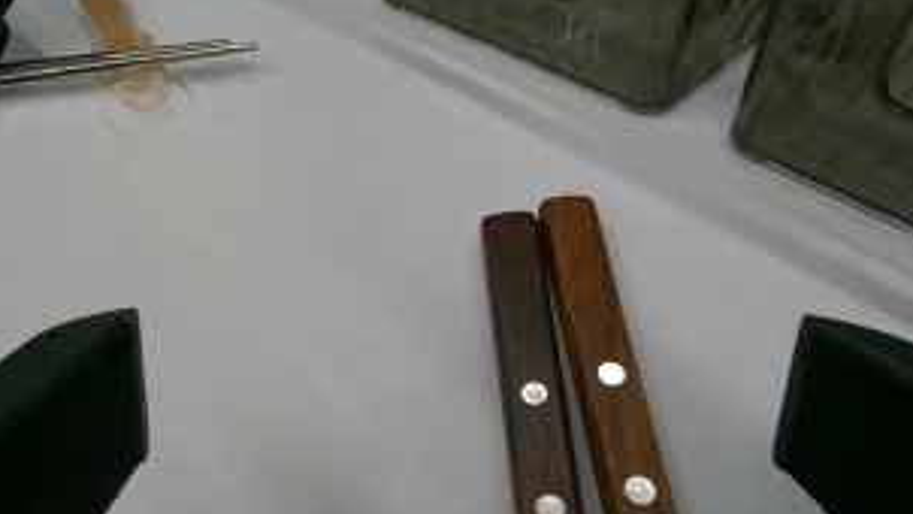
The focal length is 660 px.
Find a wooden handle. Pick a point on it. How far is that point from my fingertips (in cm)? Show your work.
Where the fingertips would meet: pixel (444, 319), depth ≈ 11.2 cm
Wooden handle: pixel (542, 455), depth ≈ 13.6 cm
Forward = object depth − fingertip depth = 13.6 − 11.2 = 2.4 cm
Right of the fingertips ≈ 2.2 cm
Down from the fingertips ≈ 2.9 cm
Distance = √(forward² + right² + down²) = √(2.4² + 2.2² + 2.9²) = 4.4 cm
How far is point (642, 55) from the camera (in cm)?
20.7
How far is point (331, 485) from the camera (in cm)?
14.8
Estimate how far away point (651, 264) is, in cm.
17.8
